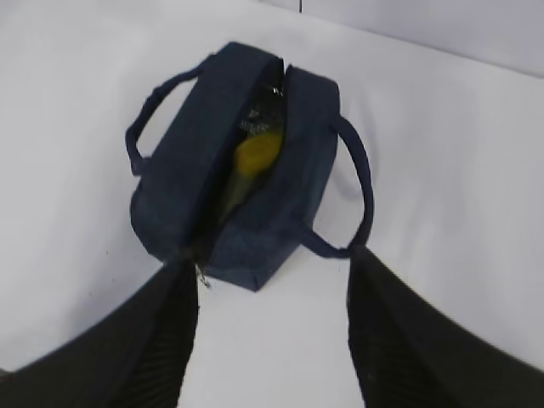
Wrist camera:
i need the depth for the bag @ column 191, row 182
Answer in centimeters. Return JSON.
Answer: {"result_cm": 35}
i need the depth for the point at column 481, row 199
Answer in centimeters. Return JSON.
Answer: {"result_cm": 52}
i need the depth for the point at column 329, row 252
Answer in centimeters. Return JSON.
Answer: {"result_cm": 38}
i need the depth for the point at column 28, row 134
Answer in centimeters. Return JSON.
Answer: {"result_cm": 59}
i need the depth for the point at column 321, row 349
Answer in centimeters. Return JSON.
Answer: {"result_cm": 48}
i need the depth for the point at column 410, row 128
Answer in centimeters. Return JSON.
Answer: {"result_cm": 56}
